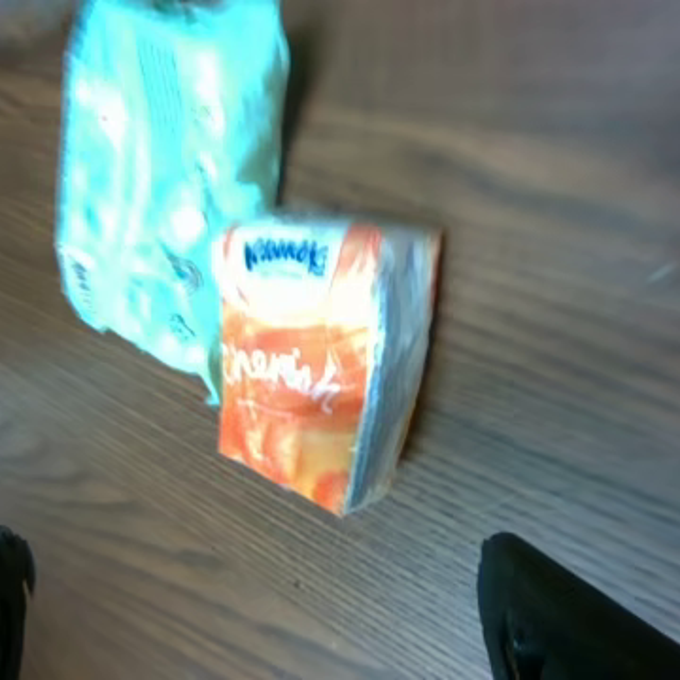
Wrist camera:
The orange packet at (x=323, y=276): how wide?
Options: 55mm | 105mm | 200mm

55mm

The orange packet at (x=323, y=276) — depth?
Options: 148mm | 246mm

148mm

